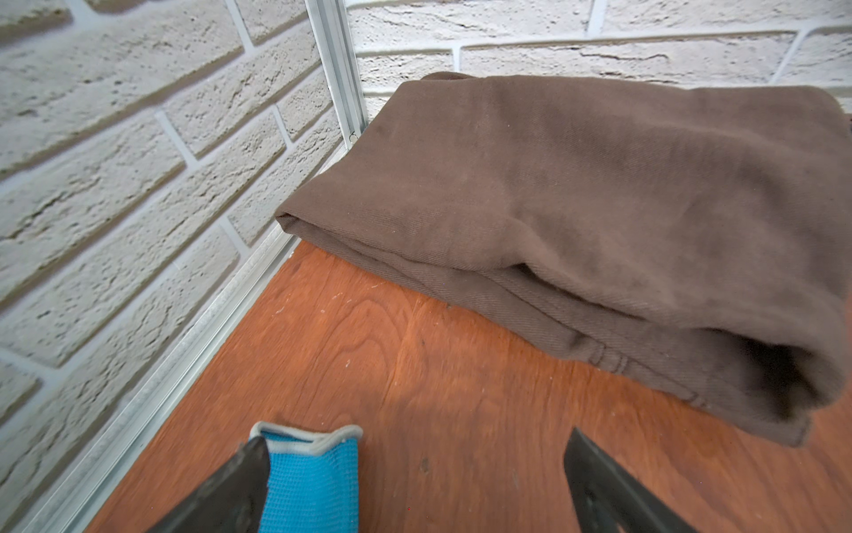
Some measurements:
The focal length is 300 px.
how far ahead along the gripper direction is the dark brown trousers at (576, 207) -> Around 13.2 centimetres
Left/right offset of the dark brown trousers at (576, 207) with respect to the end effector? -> Right by 10.4 centimetres
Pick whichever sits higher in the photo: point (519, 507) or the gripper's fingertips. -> The gripper's fingertips
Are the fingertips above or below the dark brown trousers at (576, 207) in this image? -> Below
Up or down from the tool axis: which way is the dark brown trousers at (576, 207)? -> Up
